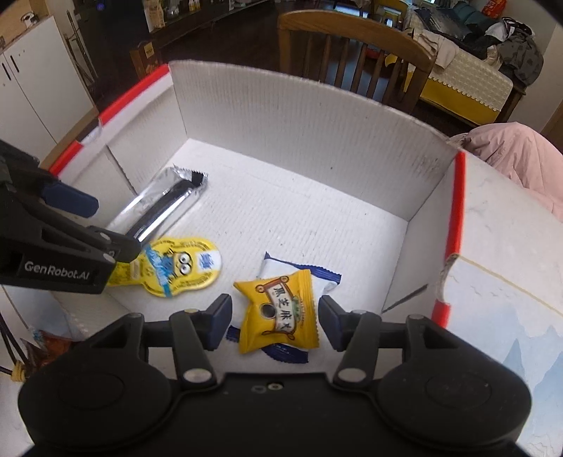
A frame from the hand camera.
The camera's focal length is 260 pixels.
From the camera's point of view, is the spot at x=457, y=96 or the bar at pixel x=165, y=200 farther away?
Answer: spot at x=457, y=96
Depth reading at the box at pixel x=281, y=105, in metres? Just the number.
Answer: 0.205
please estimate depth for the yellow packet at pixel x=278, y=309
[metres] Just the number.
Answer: 0.169
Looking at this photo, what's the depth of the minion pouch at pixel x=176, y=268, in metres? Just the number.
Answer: 0.208
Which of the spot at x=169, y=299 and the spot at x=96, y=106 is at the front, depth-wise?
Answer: spot at x=169, y=299
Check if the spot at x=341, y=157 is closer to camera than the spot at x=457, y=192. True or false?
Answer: False.
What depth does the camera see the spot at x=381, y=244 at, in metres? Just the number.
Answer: 0.234
